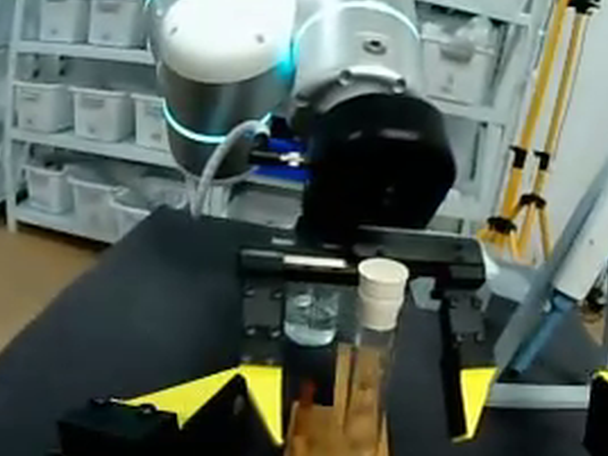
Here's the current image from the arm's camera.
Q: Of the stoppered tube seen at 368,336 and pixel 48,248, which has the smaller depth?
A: The stoppered tube seen at 368,336
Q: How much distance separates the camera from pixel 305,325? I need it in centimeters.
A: Approx. 50.5 cm
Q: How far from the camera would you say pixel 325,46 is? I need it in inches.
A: Approx. 12.0 in
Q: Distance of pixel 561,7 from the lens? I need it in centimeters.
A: Approx. 142.7 cm
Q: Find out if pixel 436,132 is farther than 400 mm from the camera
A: No
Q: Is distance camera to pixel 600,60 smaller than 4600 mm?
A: Yes
